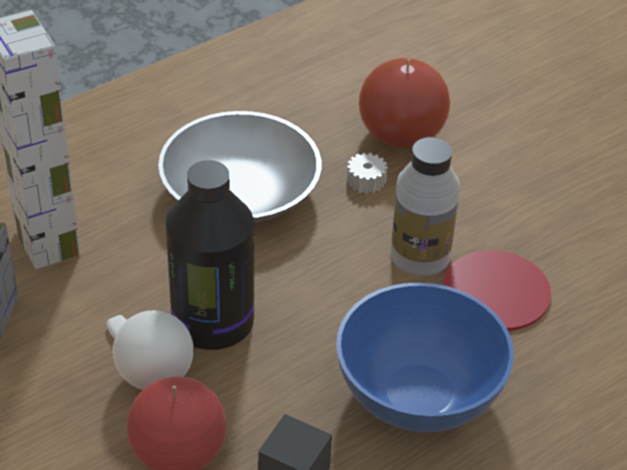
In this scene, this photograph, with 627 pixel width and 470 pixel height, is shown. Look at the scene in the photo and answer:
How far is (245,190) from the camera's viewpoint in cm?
119.2

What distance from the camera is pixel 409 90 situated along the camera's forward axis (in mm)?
1194

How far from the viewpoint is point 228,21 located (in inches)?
98.25

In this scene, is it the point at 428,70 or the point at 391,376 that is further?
the point at 428,70

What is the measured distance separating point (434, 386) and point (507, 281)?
0.420 feet

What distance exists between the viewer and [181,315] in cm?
105.3

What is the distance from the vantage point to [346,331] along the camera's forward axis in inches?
40.39

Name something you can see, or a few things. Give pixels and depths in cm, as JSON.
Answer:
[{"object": "bottle", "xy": [212, 258], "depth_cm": 100.0}]

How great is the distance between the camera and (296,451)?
0.95 metres

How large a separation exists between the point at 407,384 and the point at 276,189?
0.770ft

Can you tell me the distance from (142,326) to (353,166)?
0.909 ft

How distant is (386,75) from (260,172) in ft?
0.45

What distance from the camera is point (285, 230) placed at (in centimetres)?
116.4

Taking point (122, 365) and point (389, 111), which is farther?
point (389, 111)

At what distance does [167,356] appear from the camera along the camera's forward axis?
100.1cm

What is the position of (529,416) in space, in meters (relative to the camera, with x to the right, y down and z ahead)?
(0.158, 0.133, 1.030)

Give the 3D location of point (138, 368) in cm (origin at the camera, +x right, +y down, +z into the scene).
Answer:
(-12.4, 9.5, 100.1)
